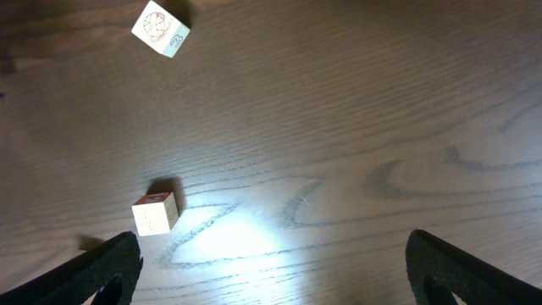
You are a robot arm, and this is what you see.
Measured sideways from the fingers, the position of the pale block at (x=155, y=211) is 10 cm to the left.
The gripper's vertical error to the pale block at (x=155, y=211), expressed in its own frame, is 8 cm down.
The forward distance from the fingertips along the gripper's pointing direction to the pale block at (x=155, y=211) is 13 cm.
